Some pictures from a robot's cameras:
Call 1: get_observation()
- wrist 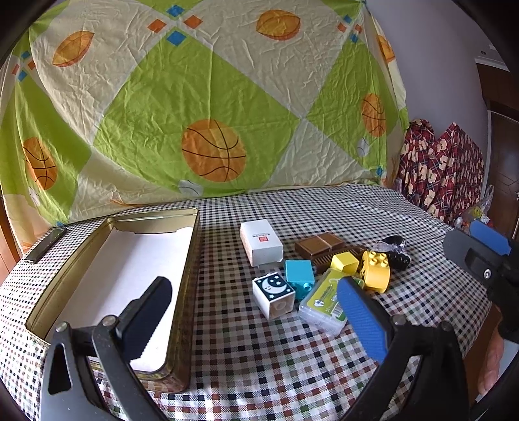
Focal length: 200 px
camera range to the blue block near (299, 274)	8.4 inches
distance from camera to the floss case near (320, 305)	6.9 inches
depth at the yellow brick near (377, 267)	8.0 inches
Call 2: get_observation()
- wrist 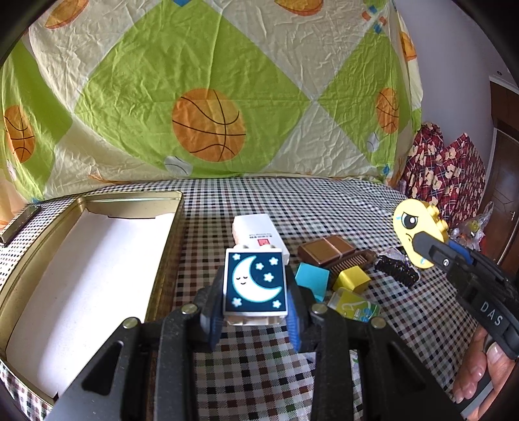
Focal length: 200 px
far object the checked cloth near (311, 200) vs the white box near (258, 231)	The checked cloth
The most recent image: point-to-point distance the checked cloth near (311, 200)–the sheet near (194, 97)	12.6 inches
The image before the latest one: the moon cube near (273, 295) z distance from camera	7.4 inches
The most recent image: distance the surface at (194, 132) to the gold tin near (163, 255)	11.5 inches
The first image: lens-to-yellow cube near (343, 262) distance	9.1 inches
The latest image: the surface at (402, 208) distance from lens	5.4 inches
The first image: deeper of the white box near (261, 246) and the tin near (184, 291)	The white box
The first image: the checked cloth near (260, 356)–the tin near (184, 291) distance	3.7 inches
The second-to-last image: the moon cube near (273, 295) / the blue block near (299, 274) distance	1.8 inches
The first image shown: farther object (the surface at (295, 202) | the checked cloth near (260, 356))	The surface at (295, 202)
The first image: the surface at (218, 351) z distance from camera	6.2 inches
